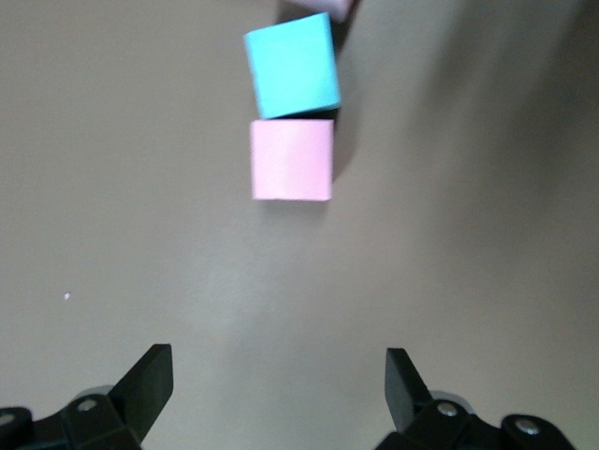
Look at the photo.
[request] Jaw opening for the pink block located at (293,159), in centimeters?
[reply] About 6.2 centimeters.
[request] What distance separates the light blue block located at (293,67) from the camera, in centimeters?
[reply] 26.2 centimeters.
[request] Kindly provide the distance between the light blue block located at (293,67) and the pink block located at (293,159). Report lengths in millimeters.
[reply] It's about 66 millimeters.
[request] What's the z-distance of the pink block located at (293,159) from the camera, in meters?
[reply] Looks like 0.276 meters.
